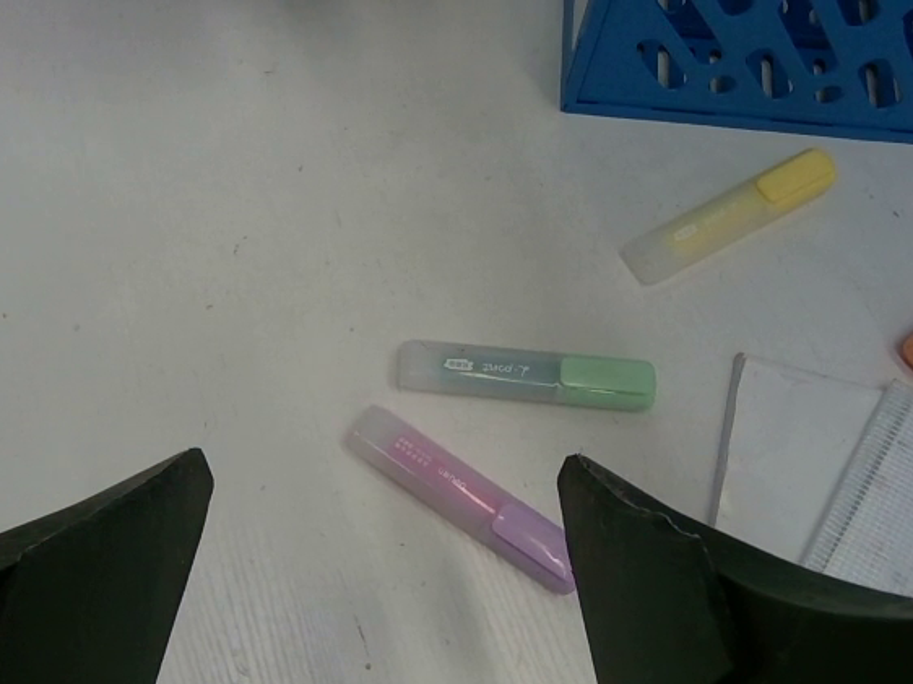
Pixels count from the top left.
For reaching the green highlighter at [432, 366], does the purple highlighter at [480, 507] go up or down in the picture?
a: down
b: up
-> b: up
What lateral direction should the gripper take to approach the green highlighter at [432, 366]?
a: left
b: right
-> b: right
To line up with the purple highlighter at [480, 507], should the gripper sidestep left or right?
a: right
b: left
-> a: right
